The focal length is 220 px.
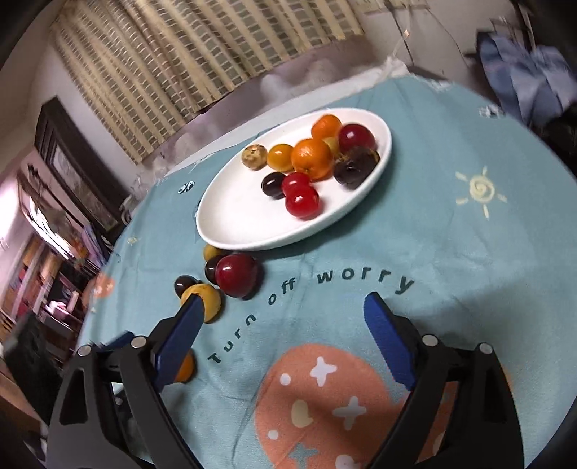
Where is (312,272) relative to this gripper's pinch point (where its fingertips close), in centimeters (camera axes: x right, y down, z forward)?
(1.9, -0.7, 4.3)

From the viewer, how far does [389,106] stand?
0.244 metres

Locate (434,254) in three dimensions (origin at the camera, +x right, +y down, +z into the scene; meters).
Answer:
(0.096, 0.012, 0.120)

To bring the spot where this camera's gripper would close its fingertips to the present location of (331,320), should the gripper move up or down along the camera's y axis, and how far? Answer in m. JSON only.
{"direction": "down", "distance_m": 0.020}

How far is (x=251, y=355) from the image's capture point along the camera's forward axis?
0.149 meters

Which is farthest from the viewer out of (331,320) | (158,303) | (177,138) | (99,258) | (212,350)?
(99,258)

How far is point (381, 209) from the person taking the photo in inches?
6.75

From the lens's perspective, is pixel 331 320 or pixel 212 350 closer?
pixel 331 320

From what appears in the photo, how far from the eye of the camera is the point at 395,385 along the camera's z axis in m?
0.090

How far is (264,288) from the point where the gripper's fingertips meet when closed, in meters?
0.062

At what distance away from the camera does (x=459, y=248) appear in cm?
10.9

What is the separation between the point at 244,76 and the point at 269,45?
0.579ft

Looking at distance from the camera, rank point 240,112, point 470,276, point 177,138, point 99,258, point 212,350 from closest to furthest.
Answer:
point 470,276 < point 212,350 < point 240,112 < point 177,138 < point 99,258

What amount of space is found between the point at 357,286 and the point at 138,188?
4.206ft

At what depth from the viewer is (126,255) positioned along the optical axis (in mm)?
391

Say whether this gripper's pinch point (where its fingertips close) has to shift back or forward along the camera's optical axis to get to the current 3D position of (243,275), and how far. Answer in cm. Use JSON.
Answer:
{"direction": "forward", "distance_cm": 4.9}

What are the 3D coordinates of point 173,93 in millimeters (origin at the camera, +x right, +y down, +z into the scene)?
(-516, -651, 769)

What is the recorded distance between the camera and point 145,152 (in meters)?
1.102

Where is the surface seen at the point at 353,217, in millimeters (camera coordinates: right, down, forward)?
(58, -16, 184)

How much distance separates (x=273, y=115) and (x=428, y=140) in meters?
0.424

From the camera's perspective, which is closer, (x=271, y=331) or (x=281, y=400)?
(x=281, y=400)

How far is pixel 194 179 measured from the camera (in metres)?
0.479

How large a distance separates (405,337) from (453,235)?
8.9cm

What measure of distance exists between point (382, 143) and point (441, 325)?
176mm

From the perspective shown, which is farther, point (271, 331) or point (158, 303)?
point (158, 303)

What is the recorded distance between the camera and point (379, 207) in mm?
174

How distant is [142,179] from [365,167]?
4.385 ft
